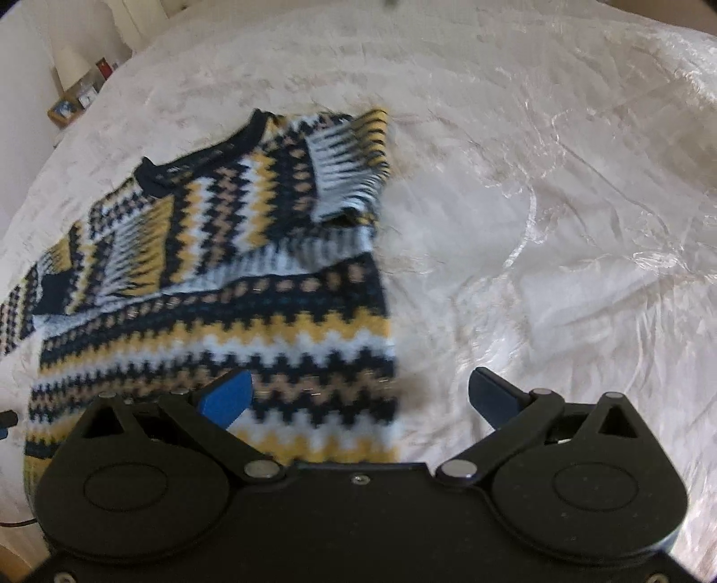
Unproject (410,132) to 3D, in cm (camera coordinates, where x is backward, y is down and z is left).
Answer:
(-27.1, -15.3, -4.5)

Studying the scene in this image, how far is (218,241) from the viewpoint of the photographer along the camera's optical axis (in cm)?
25.3

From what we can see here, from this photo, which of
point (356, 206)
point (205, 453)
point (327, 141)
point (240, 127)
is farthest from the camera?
point (240, 127)

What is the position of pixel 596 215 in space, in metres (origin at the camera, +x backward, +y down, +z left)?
(-0.194, -0.064, -0.174)

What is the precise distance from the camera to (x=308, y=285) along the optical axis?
0.695 ft

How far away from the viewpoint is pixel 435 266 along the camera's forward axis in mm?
210

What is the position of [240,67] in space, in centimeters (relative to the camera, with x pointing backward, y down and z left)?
(-44.8, -41.4, 21.4)

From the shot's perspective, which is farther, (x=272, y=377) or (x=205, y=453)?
(x=272, y=377)

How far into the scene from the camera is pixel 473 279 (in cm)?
20.0

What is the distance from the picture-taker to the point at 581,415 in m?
0.074

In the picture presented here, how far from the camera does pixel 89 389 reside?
0.220m

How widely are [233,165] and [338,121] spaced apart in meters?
0.114

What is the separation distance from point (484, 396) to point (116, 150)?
2.187ft

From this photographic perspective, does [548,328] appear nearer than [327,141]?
Yes

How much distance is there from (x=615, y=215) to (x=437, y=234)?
0.145 m

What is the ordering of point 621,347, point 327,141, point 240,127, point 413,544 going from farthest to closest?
point 240,127 > point 327,141 > point 621,347 > point 413,544

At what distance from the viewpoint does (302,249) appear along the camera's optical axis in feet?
0.740

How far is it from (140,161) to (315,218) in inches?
14.33

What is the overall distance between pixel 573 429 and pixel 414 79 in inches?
14.79

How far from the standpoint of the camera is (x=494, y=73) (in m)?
0.290

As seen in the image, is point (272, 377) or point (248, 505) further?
point (272, 377)

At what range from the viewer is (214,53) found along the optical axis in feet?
1.766

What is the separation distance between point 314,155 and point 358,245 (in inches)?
4.78
